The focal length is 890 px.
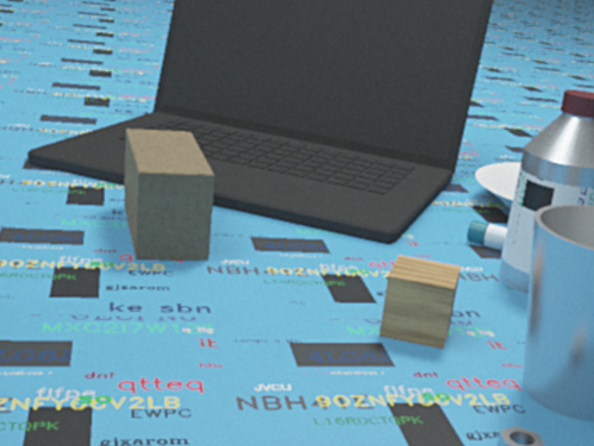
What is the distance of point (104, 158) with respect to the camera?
790 mm

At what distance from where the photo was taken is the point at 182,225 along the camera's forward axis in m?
0.607

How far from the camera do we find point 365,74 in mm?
912

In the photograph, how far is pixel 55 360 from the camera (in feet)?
1.532

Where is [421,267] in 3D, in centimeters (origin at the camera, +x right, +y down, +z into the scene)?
(7.5, 2.7, 53.7)

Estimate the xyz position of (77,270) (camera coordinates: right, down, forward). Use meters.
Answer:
(-0.141, 0.031, 0.582)

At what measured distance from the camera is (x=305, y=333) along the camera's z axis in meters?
0.526

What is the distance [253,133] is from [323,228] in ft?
0.858

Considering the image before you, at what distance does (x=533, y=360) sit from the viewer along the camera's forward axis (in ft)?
1.539

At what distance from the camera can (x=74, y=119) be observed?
0.962 meters

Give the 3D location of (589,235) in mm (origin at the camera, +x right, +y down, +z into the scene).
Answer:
(164, 7, 496)

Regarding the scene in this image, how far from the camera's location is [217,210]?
28.60 inches

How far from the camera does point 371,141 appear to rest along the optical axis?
2.977 feet
